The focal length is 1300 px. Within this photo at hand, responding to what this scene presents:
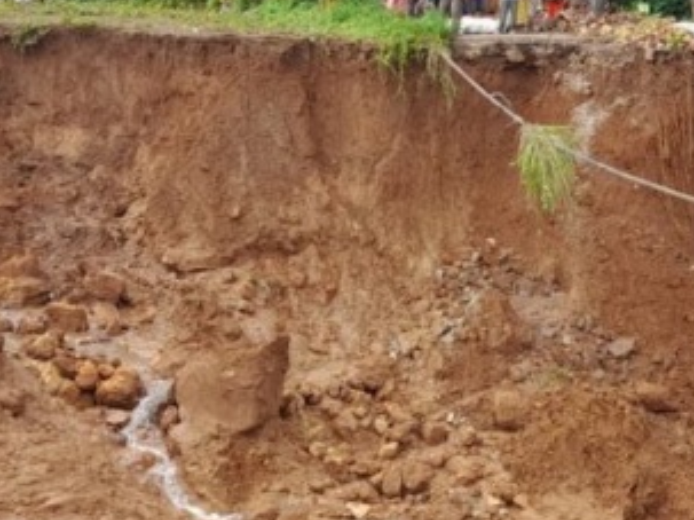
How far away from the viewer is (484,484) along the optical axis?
440 inches

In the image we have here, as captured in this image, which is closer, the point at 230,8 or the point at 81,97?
the point at 81,97

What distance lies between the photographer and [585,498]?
430 inches

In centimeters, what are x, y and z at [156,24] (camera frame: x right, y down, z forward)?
(-213, -266, 1487)

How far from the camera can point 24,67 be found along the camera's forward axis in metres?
14.6

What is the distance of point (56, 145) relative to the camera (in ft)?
47.6

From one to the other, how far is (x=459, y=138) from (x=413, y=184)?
0.71m

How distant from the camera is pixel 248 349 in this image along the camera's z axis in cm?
1153

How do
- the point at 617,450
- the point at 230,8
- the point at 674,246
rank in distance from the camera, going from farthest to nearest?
1. the point at 230,8
2. the point at 674,246
3. the point at 617,450

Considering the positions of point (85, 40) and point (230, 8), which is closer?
point (85, 40)

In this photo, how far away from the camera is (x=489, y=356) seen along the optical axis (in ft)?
41.1

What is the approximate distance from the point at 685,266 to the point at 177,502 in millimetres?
5789

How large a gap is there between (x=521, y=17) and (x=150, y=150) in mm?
4983

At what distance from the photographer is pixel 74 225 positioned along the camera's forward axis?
1386 centimetres

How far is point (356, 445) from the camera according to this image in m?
11.6

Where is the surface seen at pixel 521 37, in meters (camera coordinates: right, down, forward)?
(1.91, -2.45, 14.18)

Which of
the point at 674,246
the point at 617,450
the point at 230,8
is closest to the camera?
the point at 617,450

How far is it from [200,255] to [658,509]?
5468 mm

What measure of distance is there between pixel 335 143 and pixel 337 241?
1172 mm

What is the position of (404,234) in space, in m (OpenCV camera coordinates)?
(0.60, -0.27, 13.76)

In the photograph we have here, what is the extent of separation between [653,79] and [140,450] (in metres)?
6.70

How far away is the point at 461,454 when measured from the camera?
11513mm

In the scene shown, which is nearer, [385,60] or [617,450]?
[617,450]
